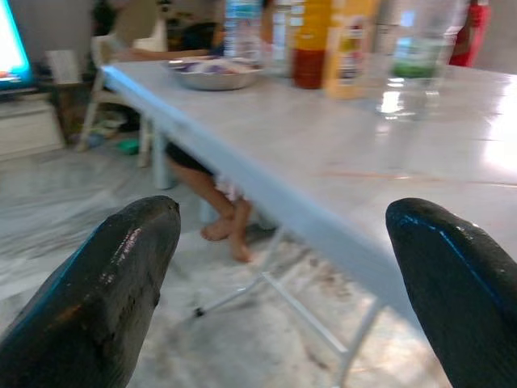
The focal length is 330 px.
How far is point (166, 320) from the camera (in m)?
1.028
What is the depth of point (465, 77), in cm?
78.2
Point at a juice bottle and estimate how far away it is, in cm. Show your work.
Position in the image: (349, 40)
Opposite edges: (329, 43), (366, 50)
Span in pixels = √((366 − 329)² + (50 − 43)²) = 38 px
True span ≈ 5.9 cm
Depth = focal length × true span ÷ span in pixels = 330 × 5.9 ÷ 38 = 51.2 cm
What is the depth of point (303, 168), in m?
0.320
